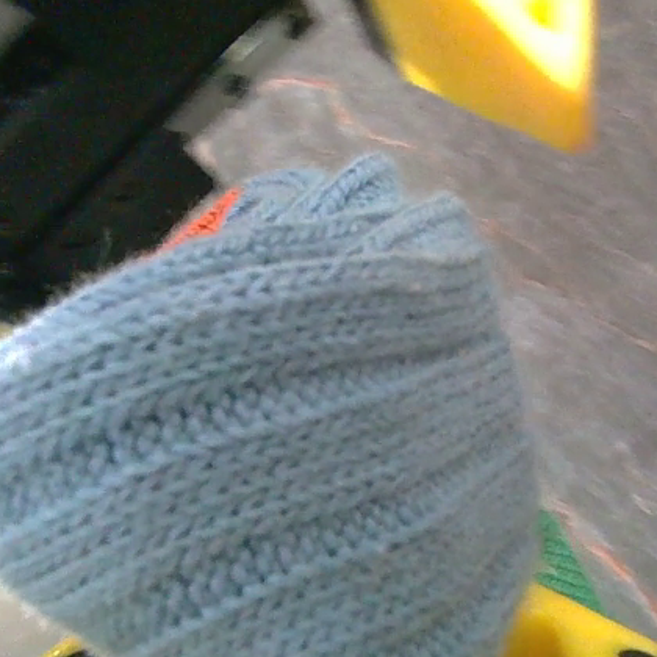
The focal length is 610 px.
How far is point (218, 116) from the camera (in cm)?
14.9
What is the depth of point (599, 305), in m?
0.32
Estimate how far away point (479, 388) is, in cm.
6.9
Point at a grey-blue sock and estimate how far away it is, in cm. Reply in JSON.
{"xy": [244, 462], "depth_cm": 5.2}
